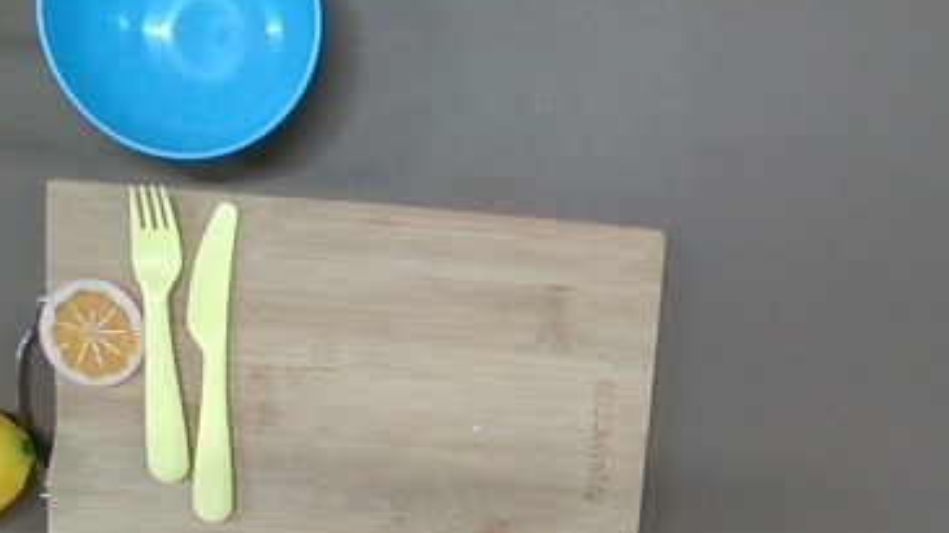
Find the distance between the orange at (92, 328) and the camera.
53.7 centimeters.
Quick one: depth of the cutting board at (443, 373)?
The cutting board at (443, 373) sits about 55.1 centimeters away.
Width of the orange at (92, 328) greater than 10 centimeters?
No.
